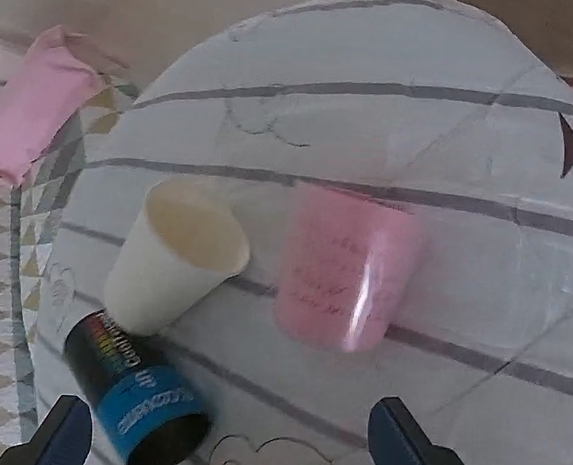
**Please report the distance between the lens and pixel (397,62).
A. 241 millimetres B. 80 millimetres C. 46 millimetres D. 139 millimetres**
A

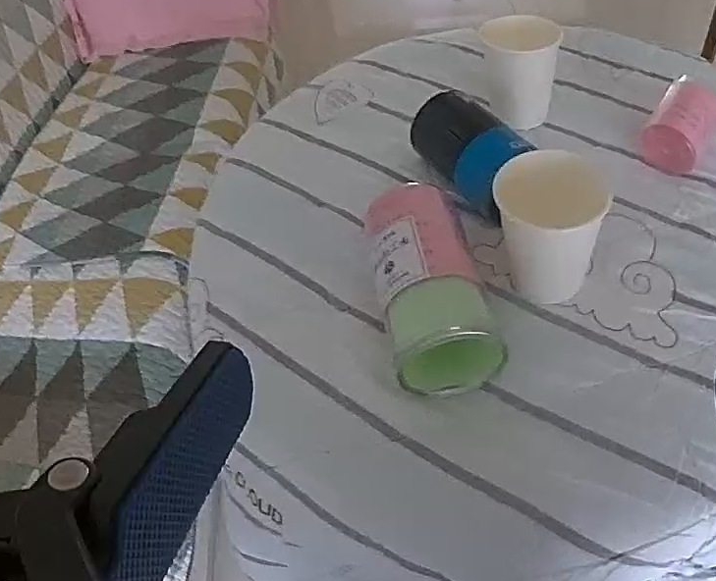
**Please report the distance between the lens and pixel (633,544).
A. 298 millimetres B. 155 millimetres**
A

